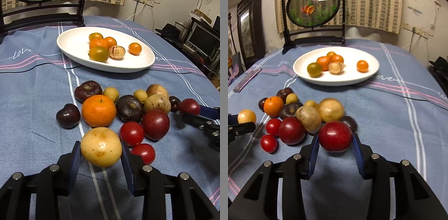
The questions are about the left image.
(1) Is the width of the round yellow fruit at (101,147) above 1 cm?
1. No 2. Yes
Solution: 2.
(2) Camera distance of the round yellow fruit at (101,147)?
1. 6.8 cm 2. 9.5 cm 3. 13.4 cm 4. 18.9 cm
Solution: 2.
